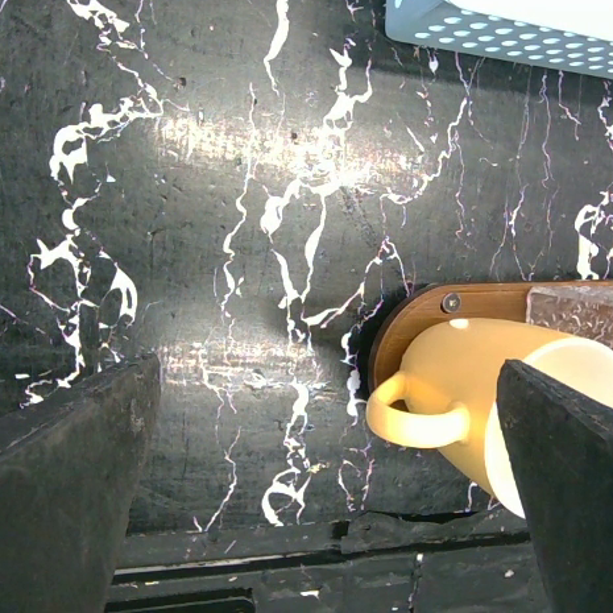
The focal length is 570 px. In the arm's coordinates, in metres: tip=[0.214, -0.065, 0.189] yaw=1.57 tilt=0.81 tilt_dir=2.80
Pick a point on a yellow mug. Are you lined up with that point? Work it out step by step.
Yellow mug: pixel (444, 381)
Where the gripper would land if lowered vertically: (221, 297)
Offset right in the image ≈ 0.085 m
Offset up in the image ≈ -0.031 m
Image right, in the arm's axes = (cos(yaw), sin(yaw)) = (cos(1.57), sin(1.57)) = (0.001, 1.000)
Image up, in the arm's axes = (-sin(yaw), cos(yaw)) = (-1.000, 0.001)
Move = offset right × image right + offset up × image up = 0.085 × (0.001, 1.000) + (-0.031) × (-1.000, 0.001) = (0.031, 0.085) m
Goal = tip + move = (0.214, -0.065) + (0.031, 0.085) = (0.245, 0.020) m
Length of the move = √(0.031² + 0.085²) = 0.090 m
Lined up (within 0.02 m)? 0.090 ≥ 0.02, so no
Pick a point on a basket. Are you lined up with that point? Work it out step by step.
Basket: pixel (483, 16)
Where the gripper would land if lowered vertically: (221, 297)
Offset right in the image ≈ 0.112 m
Offset up in the image ≈ 0.137 m
Image right, in the arm's axes = (cos(yaw), sin(yaw)) = (cos(1.57), sin(1.57)) = (0.001, 1.000)
Image up, in the arm's axes = (-sin(yaw), cos(yaw)) = (-1.000, 0.001)
Move = offset right × image right + offset up × image up = 0.112 × (0.001, 1.000) + 0.137 × (-1.000, 0.001) = (-0.137, 0.112) m
Goal = tip + move = (0.214, -0.065) + (-0.137, 0.112) = (0.077, 0.047) m
Length of the move = √((-0.137)² + 0.112²) = 0.177 m
Lined up (within 0.02 m)? 0.177 ≥ 0.02, so no
